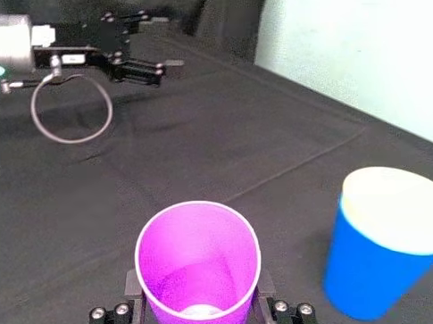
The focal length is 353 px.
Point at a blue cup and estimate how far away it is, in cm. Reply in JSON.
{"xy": [372, 258], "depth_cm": 20.1}
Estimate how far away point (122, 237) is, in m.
0.306
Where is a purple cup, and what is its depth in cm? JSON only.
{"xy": [197, 281], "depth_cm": 20.2}
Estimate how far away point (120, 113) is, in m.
0.490
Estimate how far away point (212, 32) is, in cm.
87.6
